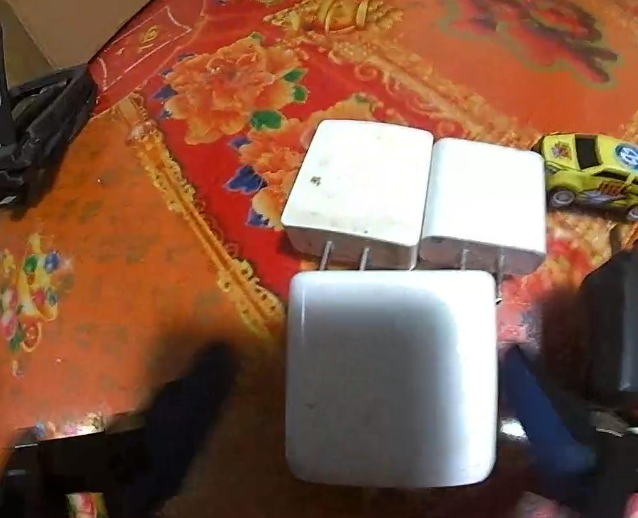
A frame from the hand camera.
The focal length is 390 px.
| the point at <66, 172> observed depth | 20 centimeters |
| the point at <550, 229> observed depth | 14 centimeters |
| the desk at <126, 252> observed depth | 17 centimeters |
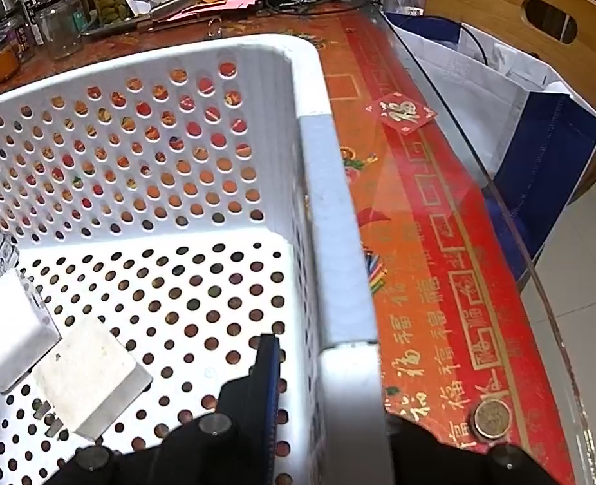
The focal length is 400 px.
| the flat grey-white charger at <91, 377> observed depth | 16 centimeters |
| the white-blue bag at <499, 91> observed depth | 39 centimeters |
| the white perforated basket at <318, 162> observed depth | 10 centimeters |
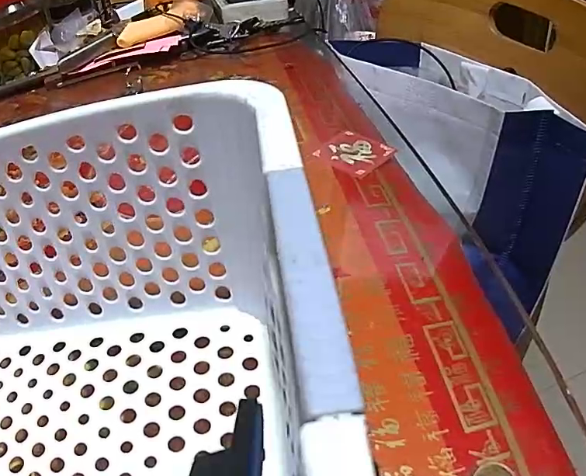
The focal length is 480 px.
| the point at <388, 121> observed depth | 40 centimeters |
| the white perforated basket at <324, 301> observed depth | 9 centimeters |
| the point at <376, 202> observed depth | 32 centimeters |
